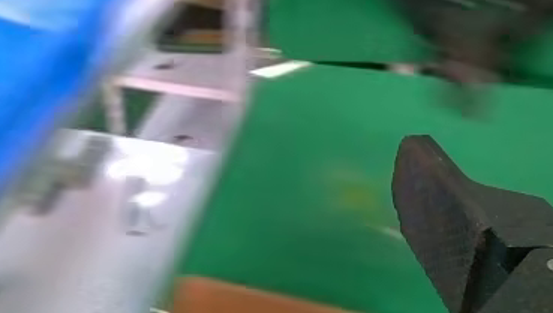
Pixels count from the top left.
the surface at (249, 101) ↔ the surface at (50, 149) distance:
55.7 cm
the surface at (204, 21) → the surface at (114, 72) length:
161.4 cm
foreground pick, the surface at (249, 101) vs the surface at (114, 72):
The surface at (114, 72)
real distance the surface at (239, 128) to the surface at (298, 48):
67.5 cm
